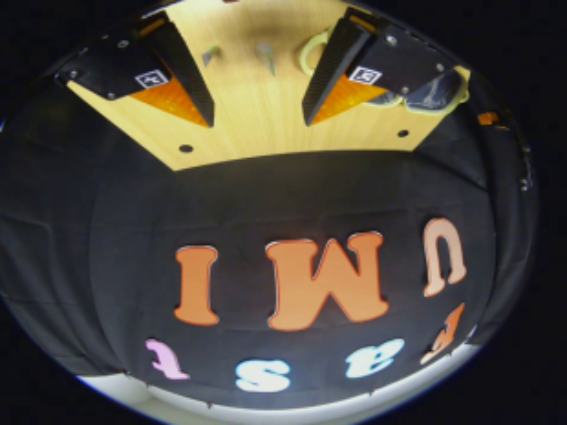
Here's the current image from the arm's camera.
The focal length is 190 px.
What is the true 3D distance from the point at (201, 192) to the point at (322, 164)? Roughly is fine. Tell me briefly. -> Straight-line distance, the point at (201, 192) to the point at (322, 164): 0.44m.
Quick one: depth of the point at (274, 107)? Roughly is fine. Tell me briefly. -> Measured from the camera, the point at (274, 107) is 0.44m away.
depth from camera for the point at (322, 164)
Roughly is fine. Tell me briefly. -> The scene depth at the point at (322, 164) is 0.64m.
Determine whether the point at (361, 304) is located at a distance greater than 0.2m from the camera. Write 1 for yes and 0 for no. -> 1
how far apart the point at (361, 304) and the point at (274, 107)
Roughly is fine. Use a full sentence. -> The 3D distance between the point at (361, 304) and the point at (274, 107) comes to 0.67m.
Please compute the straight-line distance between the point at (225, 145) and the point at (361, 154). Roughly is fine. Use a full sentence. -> The real-world distance between the point at (225, 145) and the point at (361, 154) is approximately 0.50m.
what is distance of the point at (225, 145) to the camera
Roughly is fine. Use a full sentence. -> Along the camera's viewing axis, the point at (225, 145) is 0.58m out.
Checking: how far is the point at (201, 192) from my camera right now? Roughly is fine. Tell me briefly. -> The point at (201, 192) appears at a camera distance of 0.62m.
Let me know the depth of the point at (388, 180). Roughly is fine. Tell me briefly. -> The scene depth at the point at (388, 180) is 0.61m.
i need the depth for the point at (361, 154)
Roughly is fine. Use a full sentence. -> The camera sees the point at (361, 154) at a depth of 0.65m.
